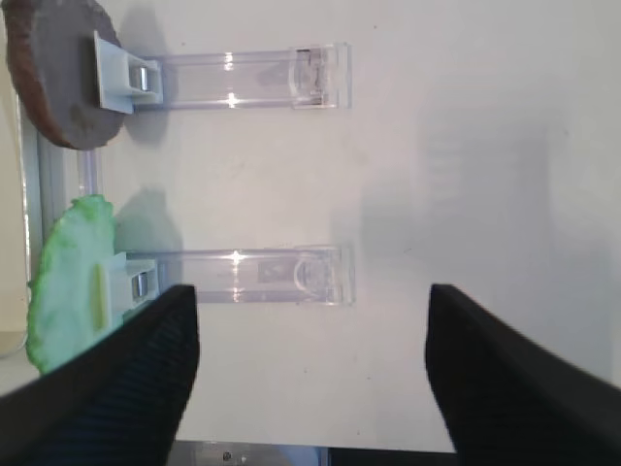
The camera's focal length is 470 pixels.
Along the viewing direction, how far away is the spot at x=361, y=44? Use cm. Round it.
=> Around 29 centimetres
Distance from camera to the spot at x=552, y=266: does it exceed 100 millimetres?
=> Yes
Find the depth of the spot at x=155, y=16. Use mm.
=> Around 300 millimetres
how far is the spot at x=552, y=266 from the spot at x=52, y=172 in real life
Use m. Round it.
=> Around 0.32 metres
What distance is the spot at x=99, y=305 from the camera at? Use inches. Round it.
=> Around 11 inches
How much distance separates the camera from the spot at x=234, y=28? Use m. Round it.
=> Around 0.30 metres
